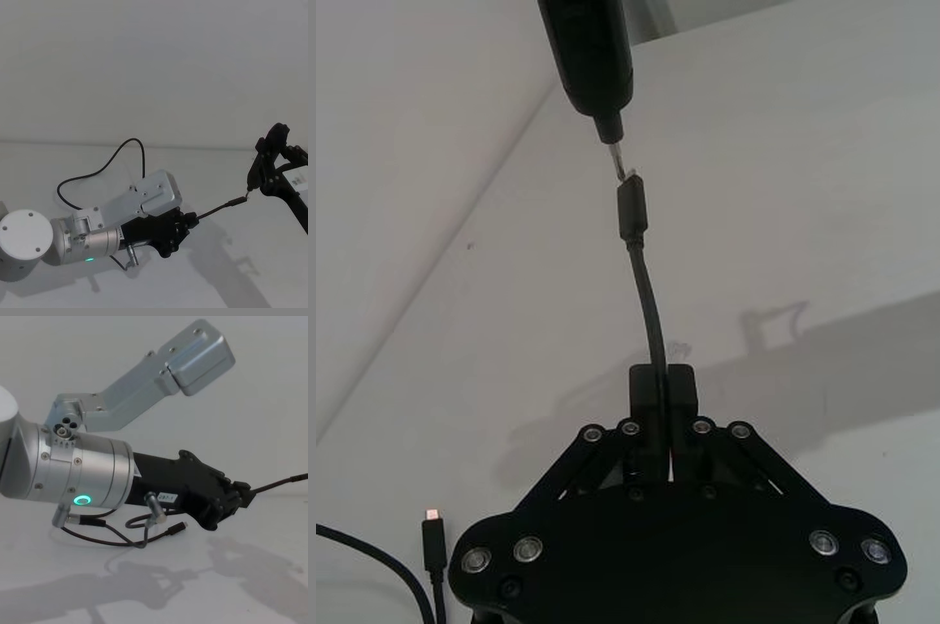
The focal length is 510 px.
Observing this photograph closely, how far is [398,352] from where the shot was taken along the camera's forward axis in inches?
17.66

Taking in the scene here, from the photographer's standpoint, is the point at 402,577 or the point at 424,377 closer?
the point at 402,577

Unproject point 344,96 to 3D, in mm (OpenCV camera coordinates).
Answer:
(-262, -199, 478)

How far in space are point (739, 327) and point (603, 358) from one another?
0.311 feet

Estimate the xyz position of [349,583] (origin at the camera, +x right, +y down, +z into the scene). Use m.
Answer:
(-0.173, 0.169, 0.319)

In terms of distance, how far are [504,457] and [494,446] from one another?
14 millimetres

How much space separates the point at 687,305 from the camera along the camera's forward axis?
36.0 cm

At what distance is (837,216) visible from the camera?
0.365m

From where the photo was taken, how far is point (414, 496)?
0.339 meters

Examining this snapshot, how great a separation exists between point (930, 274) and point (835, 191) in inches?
4.16

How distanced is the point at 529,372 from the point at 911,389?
0.806ft

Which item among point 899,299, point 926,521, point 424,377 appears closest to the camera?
point 926,521

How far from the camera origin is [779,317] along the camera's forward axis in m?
0.323

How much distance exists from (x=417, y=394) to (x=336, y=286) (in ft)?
0.502

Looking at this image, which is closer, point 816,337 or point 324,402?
point 816,337

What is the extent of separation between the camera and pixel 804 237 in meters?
0.362

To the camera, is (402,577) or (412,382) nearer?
(402,577)

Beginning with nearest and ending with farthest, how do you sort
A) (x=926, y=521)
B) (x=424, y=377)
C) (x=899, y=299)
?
(x=926, y=521) → (x=899, y=299) → (x=424, y=377)

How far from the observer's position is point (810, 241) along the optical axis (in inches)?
14.06

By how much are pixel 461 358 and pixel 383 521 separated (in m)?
0.128

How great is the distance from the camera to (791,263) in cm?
35.0

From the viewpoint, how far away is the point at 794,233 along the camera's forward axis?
0.368 m

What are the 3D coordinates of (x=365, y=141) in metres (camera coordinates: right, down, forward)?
(-0.254, -0.166, 0.500)
